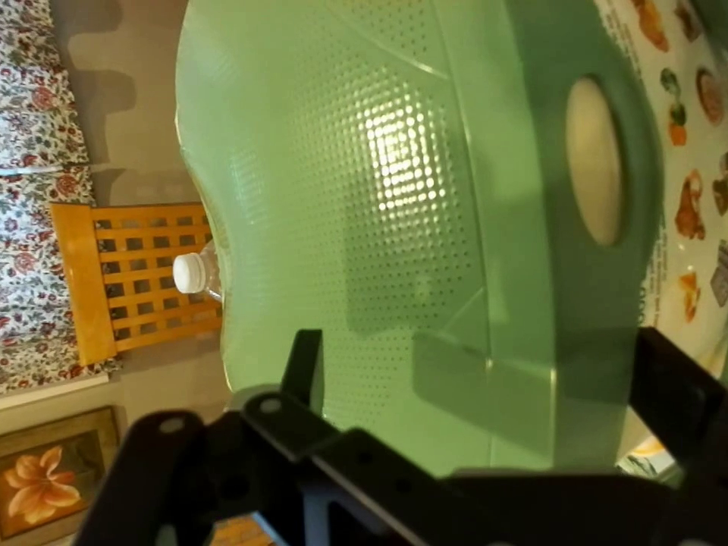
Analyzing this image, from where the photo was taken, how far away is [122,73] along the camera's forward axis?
66.16 inches

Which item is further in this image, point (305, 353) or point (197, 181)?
point (197, 181)

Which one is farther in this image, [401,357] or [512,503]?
[401,357]

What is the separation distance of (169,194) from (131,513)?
1766 mm

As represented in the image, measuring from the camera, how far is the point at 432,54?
0.146 m

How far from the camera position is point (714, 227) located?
0.201 metres

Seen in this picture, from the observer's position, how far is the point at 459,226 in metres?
0.147

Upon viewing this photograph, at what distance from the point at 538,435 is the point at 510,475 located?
0.173 feet

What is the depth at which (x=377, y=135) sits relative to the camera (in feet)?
0.543

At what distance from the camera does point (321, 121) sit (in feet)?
0.607

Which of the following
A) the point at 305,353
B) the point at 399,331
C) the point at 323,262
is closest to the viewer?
the point at 305,353

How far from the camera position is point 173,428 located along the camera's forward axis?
106 millimetres

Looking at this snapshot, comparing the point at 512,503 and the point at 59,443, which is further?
the point at 59,443

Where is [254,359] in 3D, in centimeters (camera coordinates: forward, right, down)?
(26.3, -5.2, 4.1)

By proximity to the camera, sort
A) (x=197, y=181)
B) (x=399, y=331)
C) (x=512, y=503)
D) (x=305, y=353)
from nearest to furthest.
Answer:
(x=512, y=503), (x=305, y=353), (x=399, y=331), (x=197, y=181)

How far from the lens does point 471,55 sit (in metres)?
0.138

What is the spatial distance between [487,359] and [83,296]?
1526 millimetres

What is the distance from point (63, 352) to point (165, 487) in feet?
5.400

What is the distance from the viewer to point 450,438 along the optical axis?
166 millimetres

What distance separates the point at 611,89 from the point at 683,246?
6.8 centimetres

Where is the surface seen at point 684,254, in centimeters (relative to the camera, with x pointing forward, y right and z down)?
(18.3, 10.6, -0.6)

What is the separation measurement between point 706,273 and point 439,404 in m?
0.113

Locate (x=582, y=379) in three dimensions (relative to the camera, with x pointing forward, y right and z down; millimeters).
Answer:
(142, 56, 27)
